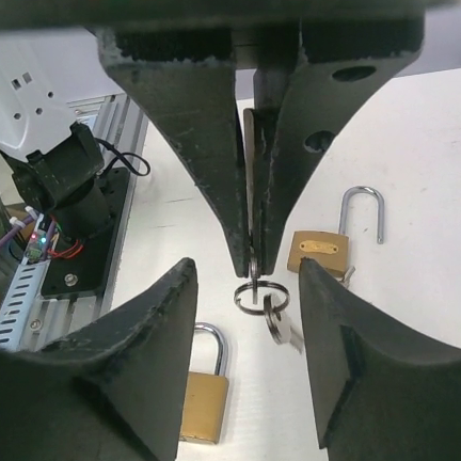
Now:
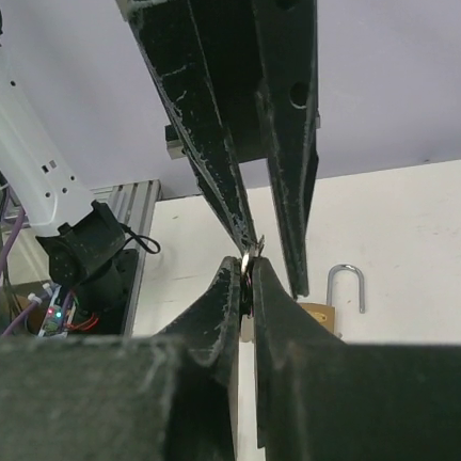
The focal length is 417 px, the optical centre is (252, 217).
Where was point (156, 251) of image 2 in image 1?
[145, 173]
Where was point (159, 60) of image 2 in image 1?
moved
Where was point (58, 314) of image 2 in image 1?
[42, 239]
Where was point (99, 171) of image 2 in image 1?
[88, 78]
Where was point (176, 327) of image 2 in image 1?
on the gripper
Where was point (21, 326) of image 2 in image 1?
[4, 252]
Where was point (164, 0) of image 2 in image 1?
moved
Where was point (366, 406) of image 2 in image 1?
on the gripper
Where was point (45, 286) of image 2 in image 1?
[27, 209]
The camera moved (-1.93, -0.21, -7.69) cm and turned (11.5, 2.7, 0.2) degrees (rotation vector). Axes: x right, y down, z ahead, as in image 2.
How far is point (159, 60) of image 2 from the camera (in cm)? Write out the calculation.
In image 1: it moved, so can't triangulate
Depth ≈ 14.1 cm
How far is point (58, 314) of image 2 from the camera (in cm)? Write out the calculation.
In image 1: (42, 239)
Lens distortion: small
Without the rotation = (42, 239) rotated by (-11.5, -2.7, -0.2) degrees = (10, 328)
Parallax in x = 10 - 58 = -48 px
Pixels from centre = 10 - 252 = -242 px
Depth = (focal length × move right - pixels from centre × move ahead) / parallax = (417 × (-1.93) - (-242) × (-7.69)) / (-48) = (-804.81 - 1860.98) / (-48) = -2665.79 / (-48) = 55.5 cm
